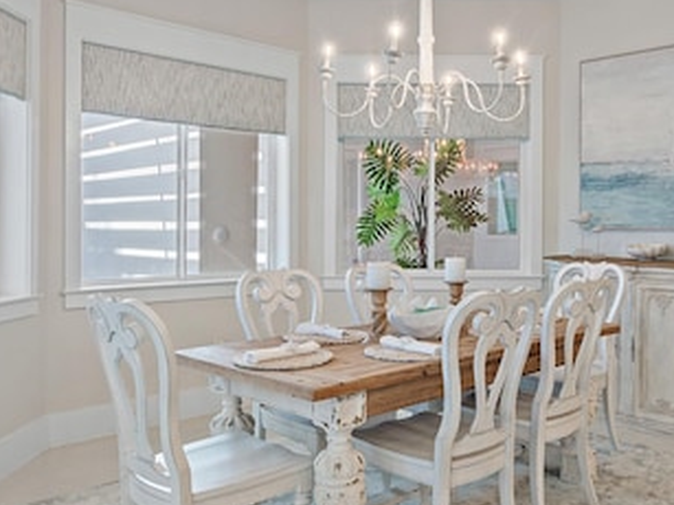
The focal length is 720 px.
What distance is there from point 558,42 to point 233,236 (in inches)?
106

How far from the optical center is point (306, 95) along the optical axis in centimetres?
515

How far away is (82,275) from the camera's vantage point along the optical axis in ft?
14.0

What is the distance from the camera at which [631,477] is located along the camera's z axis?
340 centimetres

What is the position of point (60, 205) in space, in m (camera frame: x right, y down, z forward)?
(-1.50, -0.27, 4.09)

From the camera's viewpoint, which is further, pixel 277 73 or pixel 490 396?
pixel 277 73

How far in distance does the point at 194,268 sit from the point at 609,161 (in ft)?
9.42

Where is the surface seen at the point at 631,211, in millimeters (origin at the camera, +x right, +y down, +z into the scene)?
(1967, -273, 4648)

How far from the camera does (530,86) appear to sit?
5.05 m

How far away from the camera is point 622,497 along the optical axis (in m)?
3.16

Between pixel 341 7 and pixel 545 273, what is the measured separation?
2.40m

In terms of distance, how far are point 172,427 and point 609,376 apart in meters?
2.22

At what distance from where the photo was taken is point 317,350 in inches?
106

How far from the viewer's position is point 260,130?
4.92 meters

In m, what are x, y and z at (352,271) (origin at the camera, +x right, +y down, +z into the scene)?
(0.09, 0.10, 3.91)

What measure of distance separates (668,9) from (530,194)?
152cm

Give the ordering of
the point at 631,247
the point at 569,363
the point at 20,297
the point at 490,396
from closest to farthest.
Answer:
the point at 490,396 → the point at 569,363 → the point at 20,297 → the point at 631,247

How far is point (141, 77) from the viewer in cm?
435

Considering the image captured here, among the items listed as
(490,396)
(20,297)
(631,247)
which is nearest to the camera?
(490,396)

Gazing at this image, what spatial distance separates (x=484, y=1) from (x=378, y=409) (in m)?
3.62

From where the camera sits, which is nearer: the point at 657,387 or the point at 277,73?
the point at 657,387

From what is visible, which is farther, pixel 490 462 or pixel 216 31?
pixel 216 31

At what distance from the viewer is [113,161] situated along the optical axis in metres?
4.46
